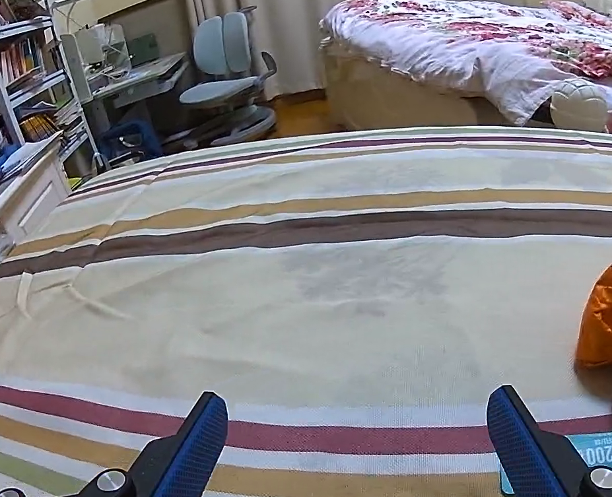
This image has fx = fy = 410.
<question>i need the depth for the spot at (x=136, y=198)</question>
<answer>36.7 cm</answer>
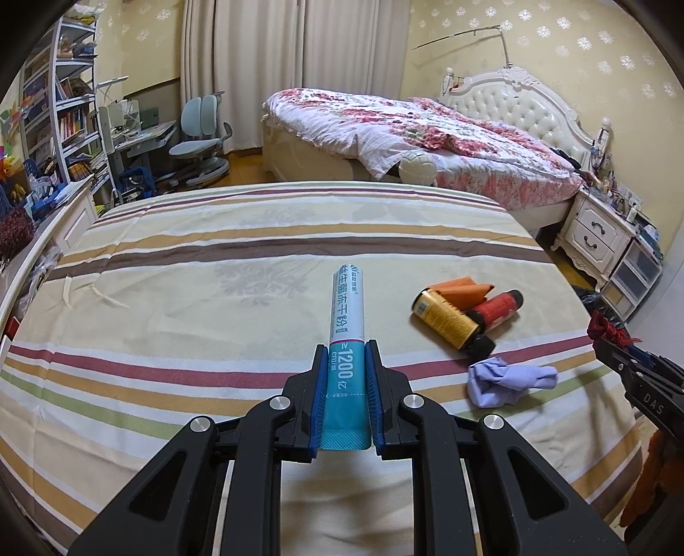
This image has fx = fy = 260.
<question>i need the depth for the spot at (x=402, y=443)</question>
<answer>6.2 cm</answer>
